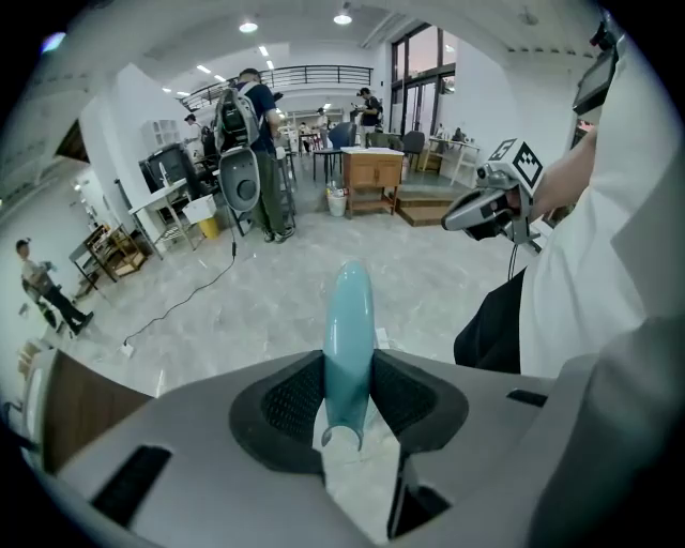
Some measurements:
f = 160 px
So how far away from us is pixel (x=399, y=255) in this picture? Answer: about 55.0 inches
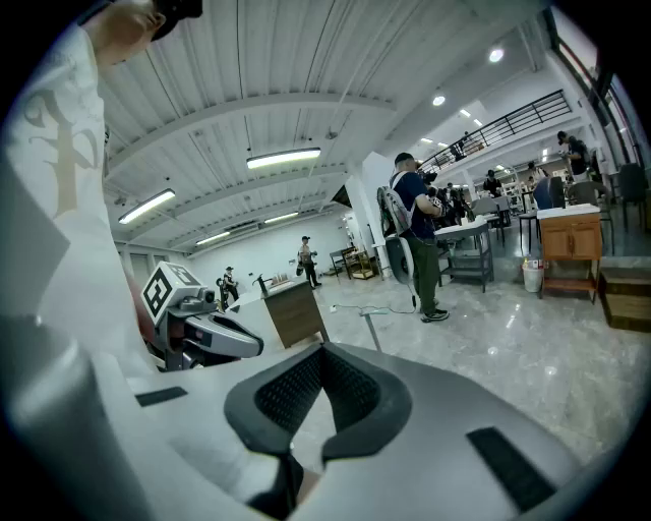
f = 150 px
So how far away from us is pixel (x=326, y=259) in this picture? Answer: about 197.1 inches
